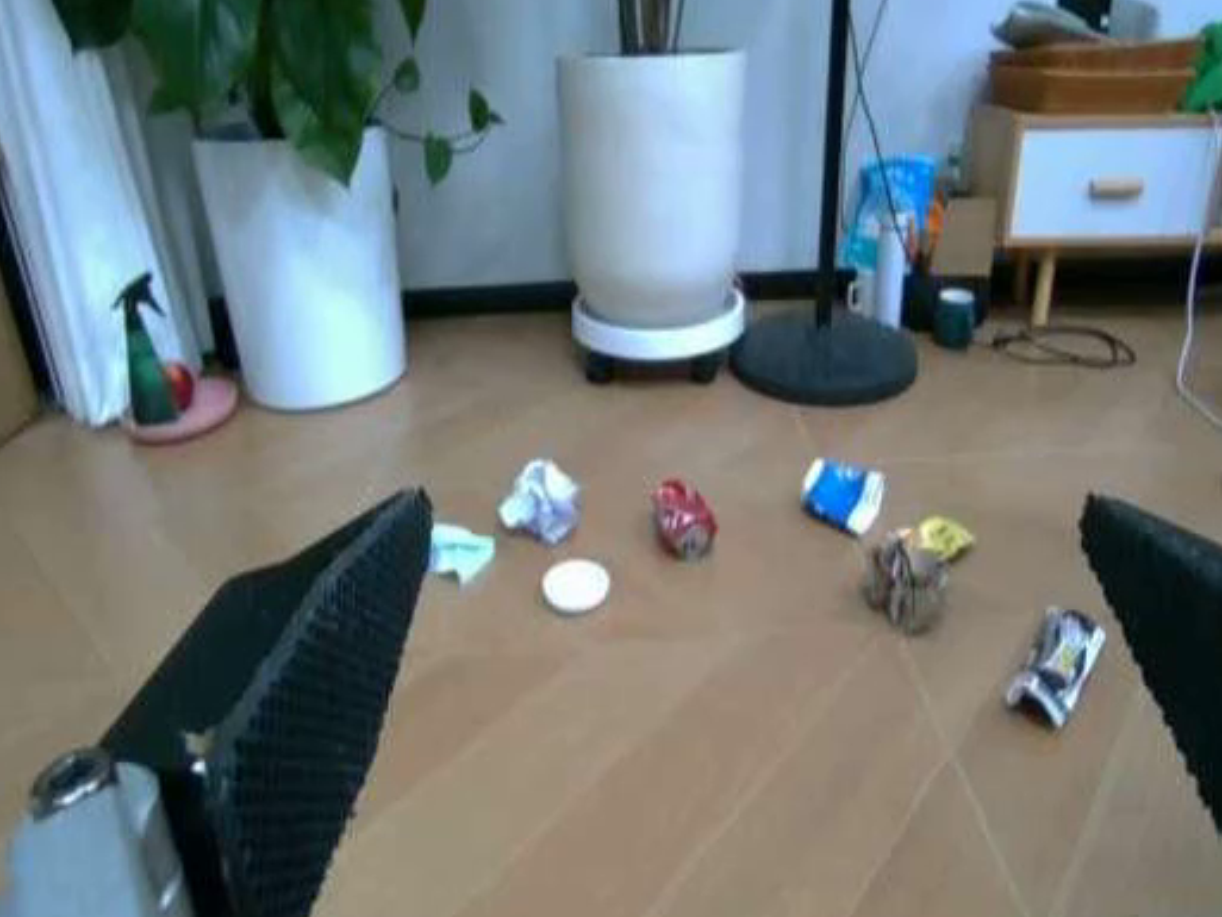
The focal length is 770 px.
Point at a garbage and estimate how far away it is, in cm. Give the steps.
Location: (541, 506)
Edge pixels: (512, 484), (578, 523)
Apparent span = √((578 − 512)² + (523 − 484)²) = 77 px
Physical span ≈ 11.5 cm
Distance from the camera = focal length × physical span / apparent span = 770 × 11.5 / 77 = 115.0 cm
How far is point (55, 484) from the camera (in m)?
1.360
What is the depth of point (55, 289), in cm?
145.3
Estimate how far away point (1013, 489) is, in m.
1.284
